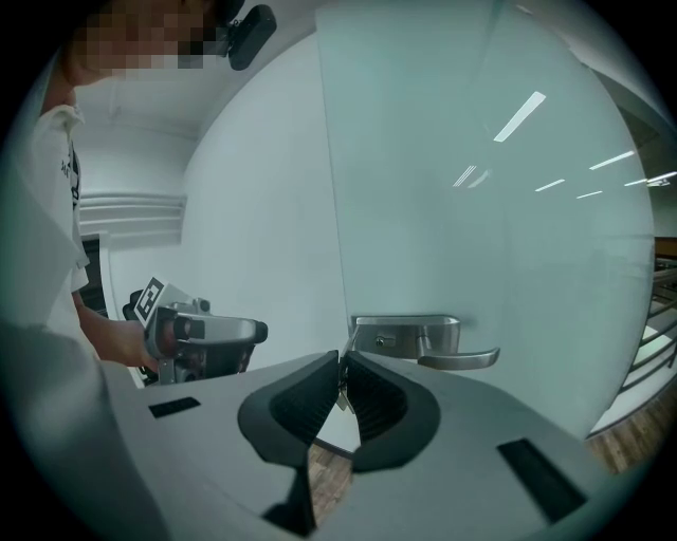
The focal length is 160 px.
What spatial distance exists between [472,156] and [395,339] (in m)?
0.32

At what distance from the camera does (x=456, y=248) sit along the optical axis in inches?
8.14

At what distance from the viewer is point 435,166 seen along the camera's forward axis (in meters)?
0.20

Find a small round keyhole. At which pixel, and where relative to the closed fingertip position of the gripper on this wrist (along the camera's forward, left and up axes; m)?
[385, 340], offset (0.141, -0.081, -0.065)

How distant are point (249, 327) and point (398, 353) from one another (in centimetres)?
22.7

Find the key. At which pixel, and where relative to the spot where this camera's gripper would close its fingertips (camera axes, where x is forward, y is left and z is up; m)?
(343,383), offset (-0.009, -0.008, -0.026)

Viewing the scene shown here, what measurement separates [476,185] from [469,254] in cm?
10.8

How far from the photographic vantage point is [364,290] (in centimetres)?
26.3

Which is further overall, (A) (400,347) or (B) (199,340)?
(A) (400,347)

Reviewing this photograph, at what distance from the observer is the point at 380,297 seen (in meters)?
0.26

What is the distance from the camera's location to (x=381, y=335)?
0.819 feet

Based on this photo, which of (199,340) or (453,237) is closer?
(199,340)

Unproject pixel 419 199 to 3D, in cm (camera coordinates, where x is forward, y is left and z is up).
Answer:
(21.7, -11.8, 10.7)

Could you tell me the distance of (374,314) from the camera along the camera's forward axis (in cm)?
26.1

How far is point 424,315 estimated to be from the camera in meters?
0.23

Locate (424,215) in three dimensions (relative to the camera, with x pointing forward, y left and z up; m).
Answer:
(0.216, -0.124, 0.081)

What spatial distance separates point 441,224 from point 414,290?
0.353 feet

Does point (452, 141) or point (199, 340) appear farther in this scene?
point (452, 141)

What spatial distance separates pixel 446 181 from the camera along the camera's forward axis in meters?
0.20
